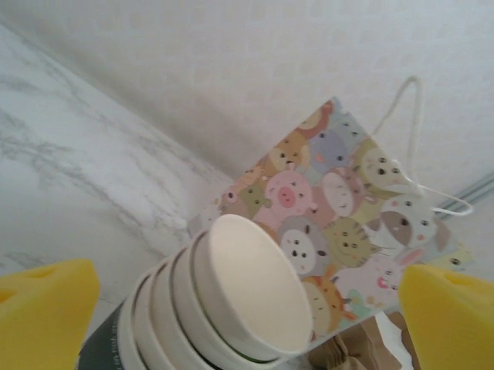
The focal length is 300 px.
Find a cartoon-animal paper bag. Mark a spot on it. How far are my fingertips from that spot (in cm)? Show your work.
Where the fingertips would meet: at (249, 277), depth ≈ 9.5 cm
Cartoon-animal paper bag: at (336, 203), depth ≈ 31.5 cm
Ahead = object depth - fingertip depth = 31.5 - 9.5 = 22.0 cm
Right of the fingertips ≈ 9.4 cm
Down from the fingertips ≈ -0.9 cm
Total distance = √(ahead² + right² + down²) = √(22.0² + 9.4² + (-0.9)²) = 23.9 cm
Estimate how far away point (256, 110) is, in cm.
59.1
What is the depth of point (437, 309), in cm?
7.7
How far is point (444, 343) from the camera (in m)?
0.075
